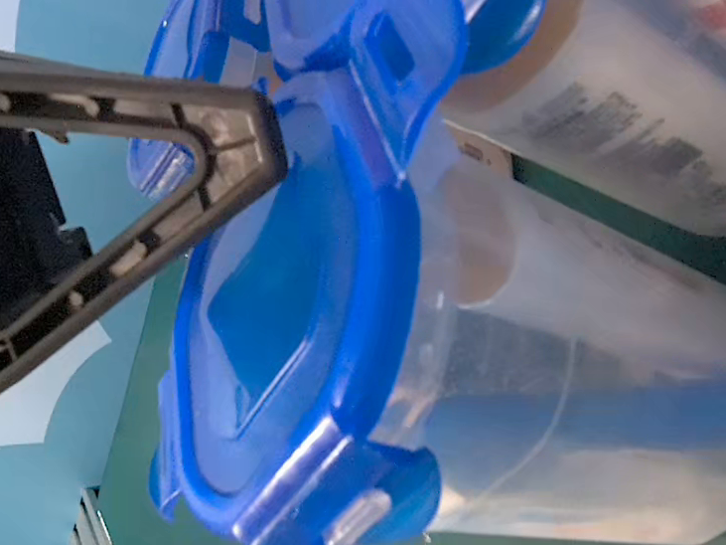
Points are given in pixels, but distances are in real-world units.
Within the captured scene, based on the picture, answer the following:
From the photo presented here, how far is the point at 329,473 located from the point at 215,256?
5.8 cm

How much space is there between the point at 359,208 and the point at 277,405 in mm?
33

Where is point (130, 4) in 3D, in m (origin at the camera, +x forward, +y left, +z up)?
(0.722, 0.262, 0.276)

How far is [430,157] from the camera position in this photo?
0.115 meters

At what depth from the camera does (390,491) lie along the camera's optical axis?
0.107m

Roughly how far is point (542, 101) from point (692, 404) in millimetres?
70

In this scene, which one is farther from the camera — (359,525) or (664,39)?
(664,39)

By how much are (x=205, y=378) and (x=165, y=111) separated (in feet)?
0.161

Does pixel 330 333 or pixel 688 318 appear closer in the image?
pixel 330 333

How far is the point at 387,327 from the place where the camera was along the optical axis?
101mm

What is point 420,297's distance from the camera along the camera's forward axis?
106 mm

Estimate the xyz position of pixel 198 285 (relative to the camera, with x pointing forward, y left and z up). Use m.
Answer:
(0.145, 0.037, -0.003)

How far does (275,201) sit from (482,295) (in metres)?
0.042

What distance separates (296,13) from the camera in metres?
0.143

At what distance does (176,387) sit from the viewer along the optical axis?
14.0 cm

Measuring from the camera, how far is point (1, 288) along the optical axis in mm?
124

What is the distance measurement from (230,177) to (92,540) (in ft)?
2.196

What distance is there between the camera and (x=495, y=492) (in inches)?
5.12

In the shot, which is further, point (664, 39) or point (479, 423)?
point (664, 39)

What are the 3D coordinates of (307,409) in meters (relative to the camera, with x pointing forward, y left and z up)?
(0.104, 0.009, -0.020)

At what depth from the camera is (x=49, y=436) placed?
71.4cm
